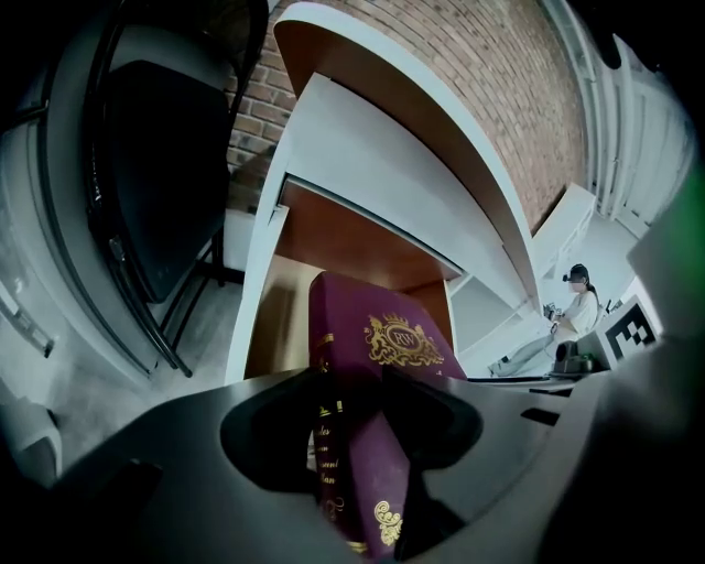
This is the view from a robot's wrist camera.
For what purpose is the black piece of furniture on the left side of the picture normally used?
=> Sitting on
How far is pixel column 441, row 359 from me, looking through this camera?
=> Roughly 0.149m from the viewpoint.
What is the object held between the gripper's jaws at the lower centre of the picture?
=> It is a maroon book with gold decoration.
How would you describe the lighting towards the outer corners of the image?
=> Very dark
The book at column 375, row 342 to pixel column 441, row 359, how far?
=> About 0.086m apart.
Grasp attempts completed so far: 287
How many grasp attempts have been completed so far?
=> 287 grasp attempts
